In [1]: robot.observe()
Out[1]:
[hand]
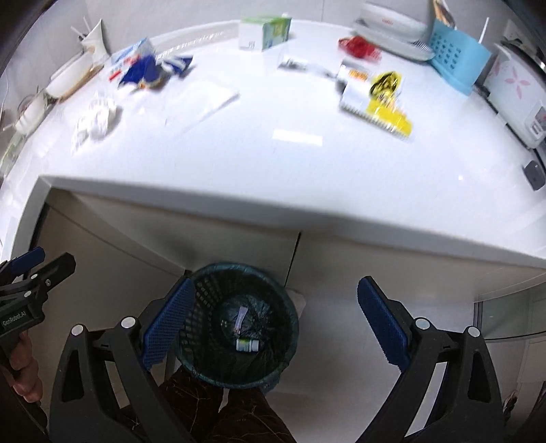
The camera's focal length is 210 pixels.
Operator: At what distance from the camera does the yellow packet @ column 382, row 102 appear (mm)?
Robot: 164mm
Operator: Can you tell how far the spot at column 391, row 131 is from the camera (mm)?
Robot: 156mm
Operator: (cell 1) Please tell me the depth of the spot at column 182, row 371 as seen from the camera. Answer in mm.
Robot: 468mm
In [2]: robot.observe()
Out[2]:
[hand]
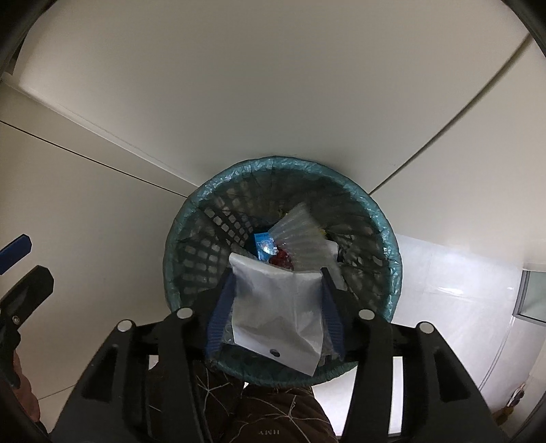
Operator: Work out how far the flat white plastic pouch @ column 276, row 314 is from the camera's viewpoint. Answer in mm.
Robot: 115mm
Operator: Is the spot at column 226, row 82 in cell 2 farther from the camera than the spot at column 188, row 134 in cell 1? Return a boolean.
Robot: false
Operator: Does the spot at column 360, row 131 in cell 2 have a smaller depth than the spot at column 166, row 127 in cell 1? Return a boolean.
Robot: true
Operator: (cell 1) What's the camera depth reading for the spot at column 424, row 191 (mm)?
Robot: 133mm
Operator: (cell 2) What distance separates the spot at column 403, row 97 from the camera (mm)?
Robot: 65mm
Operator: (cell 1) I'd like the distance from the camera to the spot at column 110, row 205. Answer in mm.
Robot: 255mm
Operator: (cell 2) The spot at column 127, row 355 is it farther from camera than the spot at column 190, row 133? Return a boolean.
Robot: false
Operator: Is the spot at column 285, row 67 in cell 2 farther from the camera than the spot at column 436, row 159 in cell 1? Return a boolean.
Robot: false
